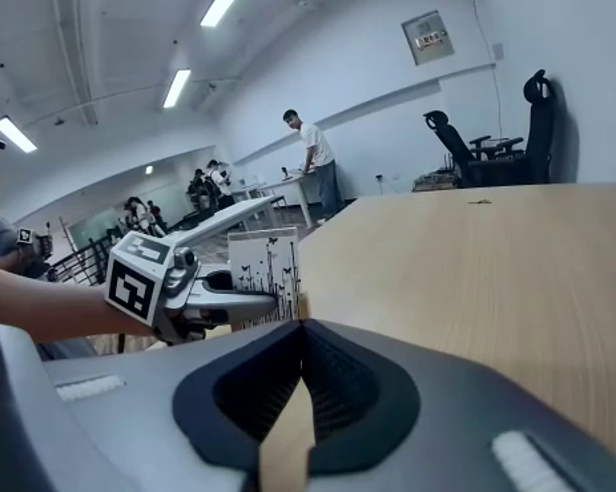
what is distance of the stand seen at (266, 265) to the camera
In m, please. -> 0.233 metres
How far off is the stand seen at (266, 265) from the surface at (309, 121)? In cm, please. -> 327.9 centimetres
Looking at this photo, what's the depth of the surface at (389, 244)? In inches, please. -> 16.0 inches
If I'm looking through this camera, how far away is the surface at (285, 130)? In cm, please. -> 321.6 centimetres
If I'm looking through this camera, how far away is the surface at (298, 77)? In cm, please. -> 246.7 centimetres
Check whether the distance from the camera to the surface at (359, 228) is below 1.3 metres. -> Yes
